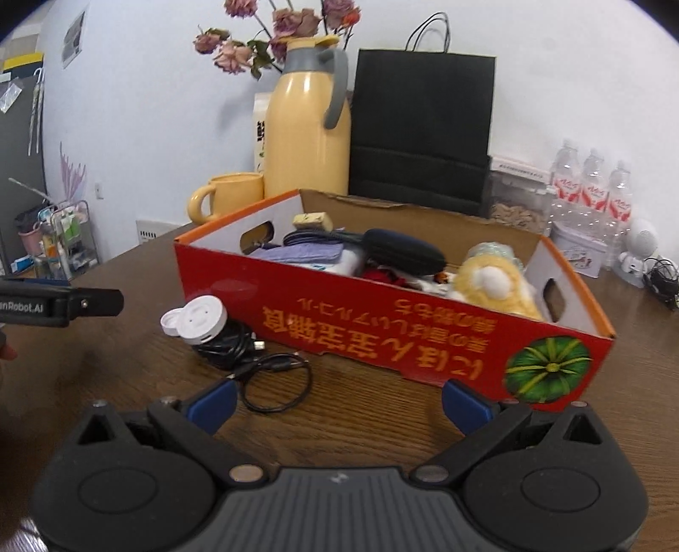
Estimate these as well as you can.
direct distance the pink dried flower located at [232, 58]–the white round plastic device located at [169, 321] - 19.4 inches
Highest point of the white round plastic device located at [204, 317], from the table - 1.3 inches
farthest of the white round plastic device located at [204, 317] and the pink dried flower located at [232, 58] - The pink dried flower
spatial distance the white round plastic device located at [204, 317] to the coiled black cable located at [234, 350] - 1.5 inches
